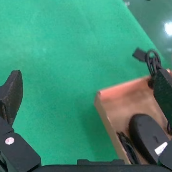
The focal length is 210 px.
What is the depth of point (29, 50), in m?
0.532
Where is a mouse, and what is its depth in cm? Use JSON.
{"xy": [150, 133], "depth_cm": 37.3}
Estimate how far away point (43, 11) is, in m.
0.632
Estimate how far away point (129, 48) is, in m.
0.562
